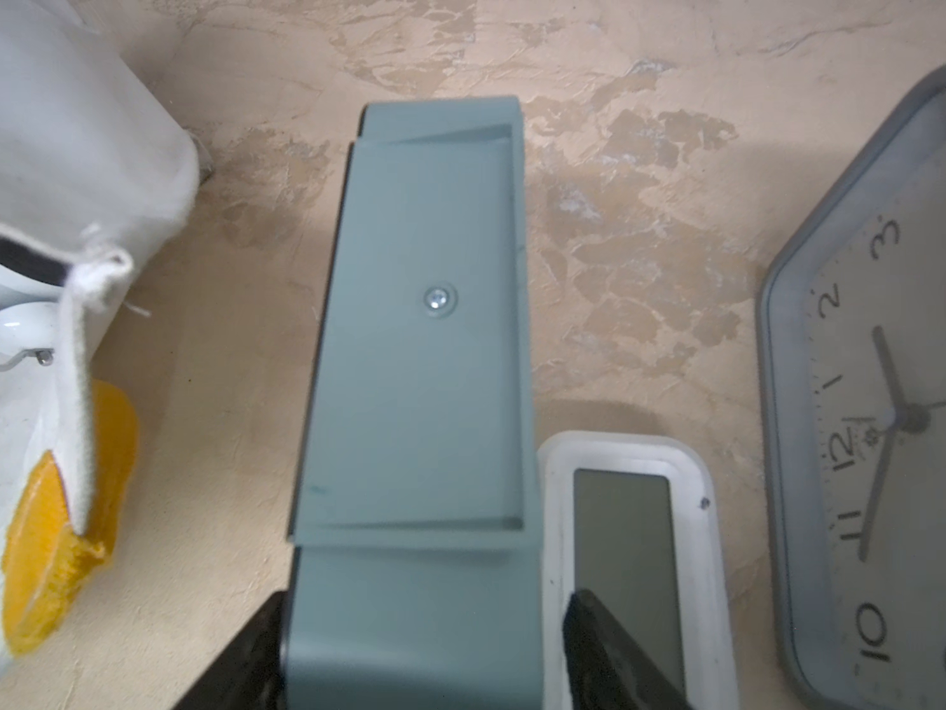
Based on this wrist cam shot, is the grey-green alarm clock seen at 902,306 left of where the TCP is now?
no
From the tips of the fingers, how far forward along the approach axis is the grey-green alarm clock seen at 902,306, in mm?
45 millimetres
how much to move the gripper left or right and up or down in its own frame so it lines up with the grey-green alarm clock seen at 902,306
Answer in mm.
121 millimetres to the right, then 54 millimetres up
